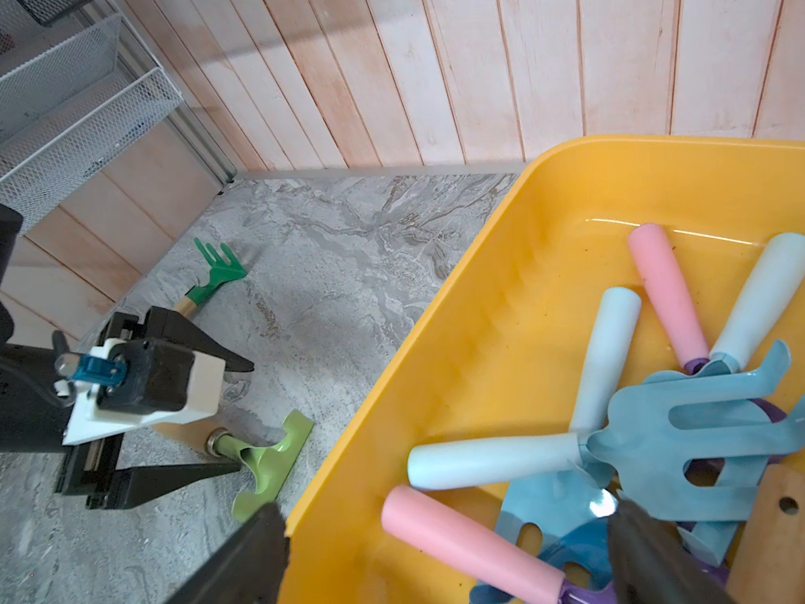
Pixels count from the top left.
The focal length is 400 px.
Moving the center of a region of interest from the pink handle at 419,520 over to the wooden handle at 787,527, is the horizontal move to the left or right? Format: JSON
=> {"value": "right"}
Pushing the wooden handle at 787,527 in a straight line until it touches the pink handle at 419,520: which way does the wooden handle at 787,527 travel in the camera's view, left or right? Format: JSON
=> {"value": "left"}
